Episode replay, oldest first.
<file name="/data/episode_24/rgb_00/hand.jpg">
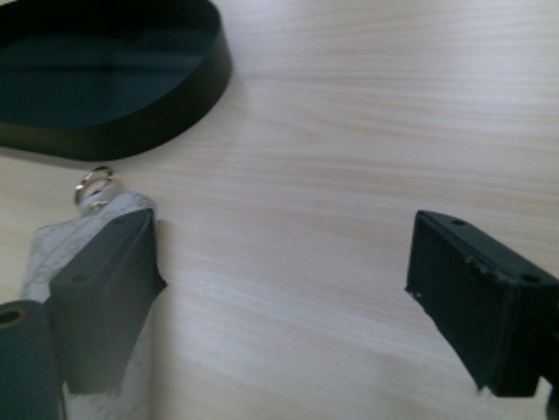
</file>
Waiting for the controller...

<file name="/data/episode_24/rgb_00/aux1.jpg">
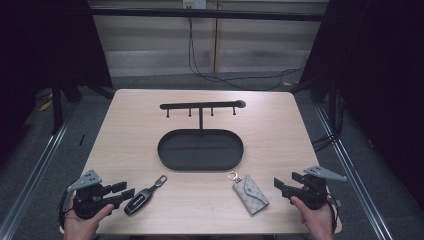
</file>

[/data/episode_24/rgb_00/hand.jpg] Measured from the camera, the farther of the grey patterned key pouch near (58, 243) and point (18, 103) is point (18, 103).
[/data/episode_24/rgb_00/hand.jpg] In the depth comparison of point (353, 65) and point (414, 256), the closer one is point (414, 256).
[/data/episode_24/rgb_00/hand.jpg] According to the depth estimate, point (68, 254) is sixteen centimetres from the camera.
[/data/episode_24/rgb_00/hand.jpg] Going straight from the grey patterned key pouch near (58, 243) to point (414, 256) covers fifteen centimetres.
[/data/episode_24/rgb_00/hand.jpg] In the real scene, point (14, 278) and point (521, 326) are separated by twenty-two centimetres, point to point.
